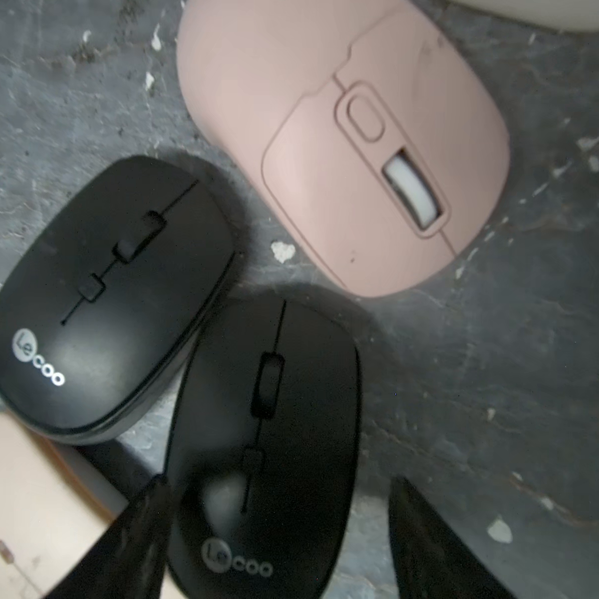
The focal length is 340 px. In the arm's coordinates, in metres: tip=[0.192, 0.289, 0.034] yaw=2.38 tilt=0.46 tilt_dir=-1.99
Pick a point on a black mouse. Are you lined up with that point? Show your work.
Black mouse: pixel (267, 442)
Going straight down, the gripper lands at: (285, 491)
Gap right in the image ~ -0.006 m
Gap up in the image ~ 0.012 m
Image right, in the arm's axes = (cos(yaw), sin(yaw)) = (cos(2.38), sin(2.38)) = (-0.724, 0.690)
Image up, in the arm's axes = (-sin(yaw), cos(yaw)) = (-0.690, -0.724)
Move = gap right * image right + gap up * image up = -0.006 * (-0.724, 0.690) + 0.012 * (-0.690, -0.724) = (-0.004, -0.013) m
Goal = tip + move = (0.192, 0.289) + (-0.004, -0.013) = (0.188, 0.276) m
Length of the move = sqrt((-0.004)**2 + (-0.013)**2) = 0.014 m
Lined up (within 0.02 m)? 0.014 < 0.02, so yes
